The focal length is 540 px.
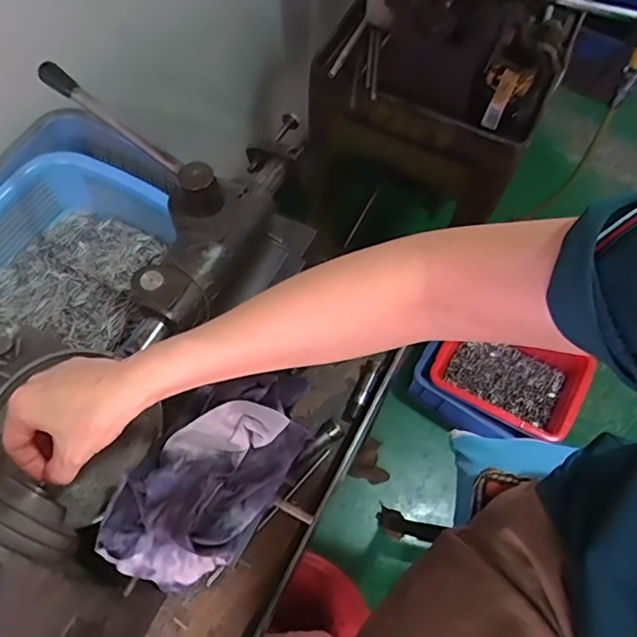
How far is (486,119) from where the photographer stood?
0.839 m

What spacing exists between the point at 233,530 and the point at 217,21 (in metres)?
1.025

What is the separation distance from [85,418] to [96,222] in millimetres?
429

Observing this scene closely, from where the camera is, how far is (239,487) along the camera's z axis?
38.2 cm

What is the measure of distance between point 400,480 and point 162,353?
1061 mm

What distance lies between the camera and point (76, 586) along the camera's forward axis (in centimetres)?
38.3

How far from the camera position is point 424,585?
0.442 meters

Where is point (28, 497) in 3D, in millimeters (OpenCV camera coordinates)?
(-196, 121, 362)

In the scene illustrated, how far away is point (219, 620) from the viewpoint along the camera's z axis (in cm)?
55.2

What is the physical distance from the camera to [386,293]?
1.036ft

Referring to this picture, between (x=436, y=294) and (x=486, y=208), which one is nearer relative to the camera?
(x=436, y=294)

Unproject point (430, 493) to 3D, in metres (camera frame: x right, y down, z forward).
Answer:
(0.265, 0.414, 1.274)

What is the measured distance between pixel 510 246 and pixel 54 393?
11.73 inches

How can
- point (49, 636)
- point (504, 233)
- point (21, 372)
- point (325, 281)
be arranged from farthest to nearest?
point (21, 372) > point (49, 636) > point (325, 281) > point (504, 233)

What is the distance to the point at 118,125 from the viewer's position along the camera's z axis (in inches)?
18.17

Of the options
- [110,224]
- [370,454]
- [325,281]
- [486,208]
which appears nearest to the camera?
[325,281]

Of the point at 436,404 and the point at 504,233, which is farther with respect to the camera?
the point at 436,404

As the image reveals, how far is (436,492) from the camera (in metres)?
1.272

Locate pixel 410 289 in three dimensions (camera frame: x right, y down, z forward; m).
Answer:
(0.053, -0.017, 0.311)

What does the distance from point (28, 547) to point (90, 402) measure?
0.325ft

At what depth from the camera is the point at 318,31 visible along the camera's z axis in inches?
55.22

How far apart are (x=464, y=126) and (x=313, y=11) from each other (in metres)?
0.743
